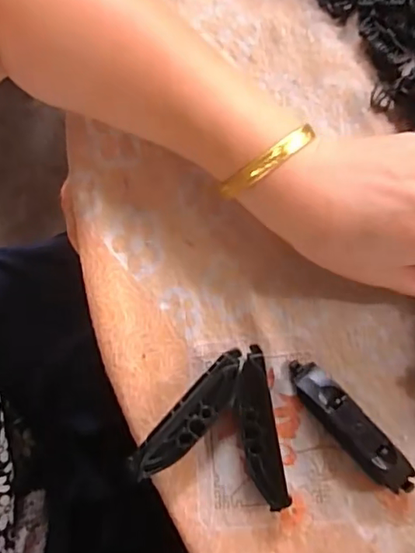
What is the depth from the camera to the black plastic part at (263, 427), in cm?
27.7
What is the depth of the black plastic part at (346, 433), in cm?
27.7
